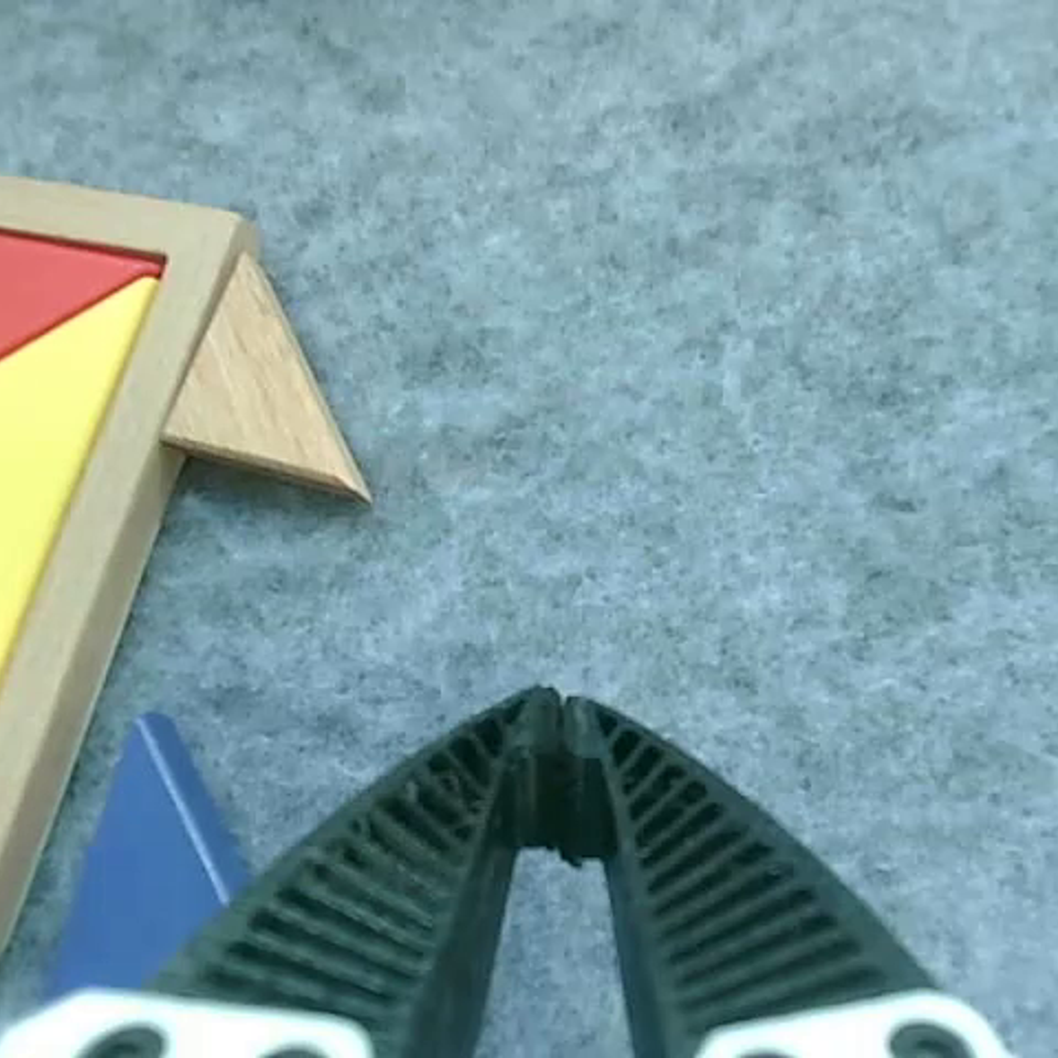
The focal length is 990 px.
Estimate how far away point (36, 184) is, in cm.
17.1
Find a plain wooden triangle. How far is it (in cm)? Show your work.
Pixel: (258, 397)
Edges: (167, 442), (311, 374)
Span in pixels = sqrt((311 - 167)**2 + (442 - 374)**2) = 159 px
Actual span ~ 2.4 cm
Depth = focal length * actual span / span in pixels = 990 * 2.4 / 159 = 14.9 cm
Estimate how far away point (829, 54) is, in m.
0.169
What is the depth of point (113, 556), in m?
0.153
